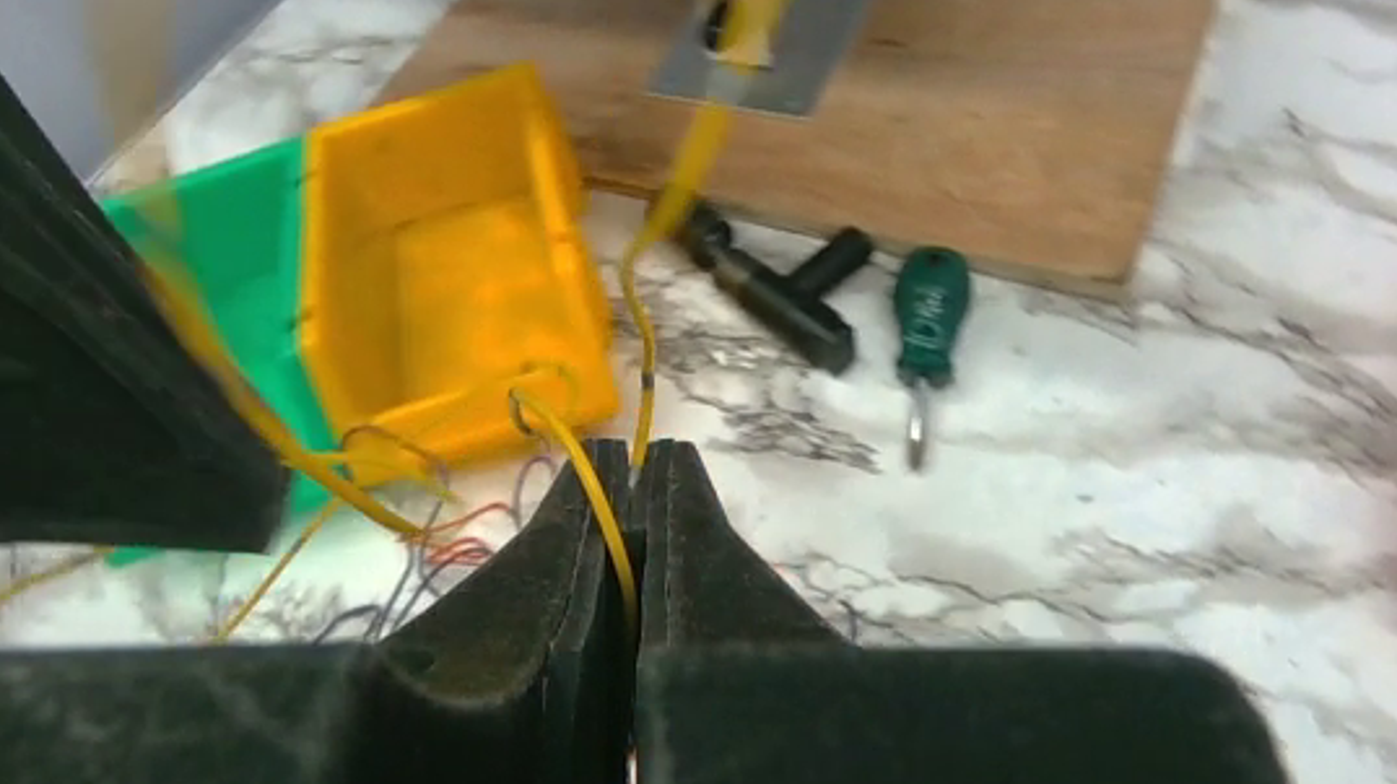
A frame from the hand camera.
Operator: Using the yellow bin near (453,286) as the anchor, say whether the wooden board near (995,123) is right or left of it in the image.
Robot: right
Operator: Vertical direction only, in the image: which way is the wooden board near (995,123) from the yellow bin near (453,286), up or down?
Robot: up
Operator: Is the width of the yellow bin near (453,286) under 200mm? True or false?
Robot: True.
